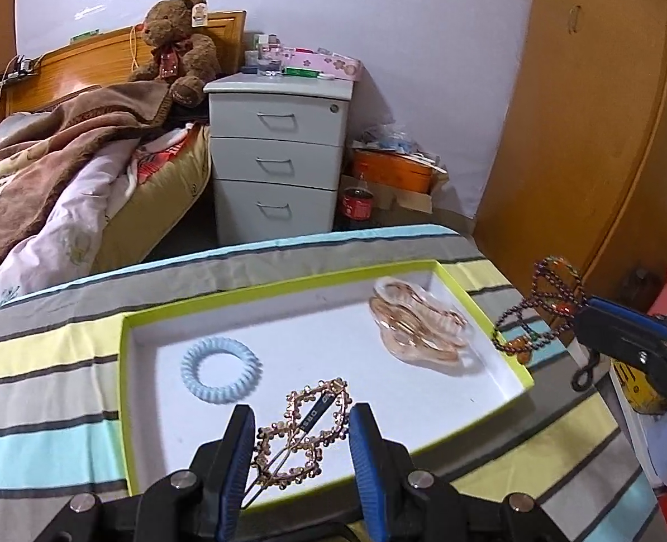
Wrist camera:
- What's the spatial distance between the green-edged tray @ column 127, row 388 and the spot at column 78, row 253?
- about 41.3 cm
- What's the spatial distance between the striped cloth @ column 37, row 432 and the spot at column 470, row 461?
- about 30.8 cm
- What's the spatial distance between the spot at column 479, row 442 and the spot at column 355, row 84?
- about 128.8 cm
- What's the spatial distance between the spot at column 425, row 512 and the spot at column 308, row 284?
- about 21.8 cm
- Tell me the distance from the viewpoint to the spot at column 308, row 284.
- about 27.0 cm
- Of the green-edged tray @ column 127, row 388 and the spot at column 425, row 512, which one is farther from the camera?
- the green-edged tray @ column 127, row 388
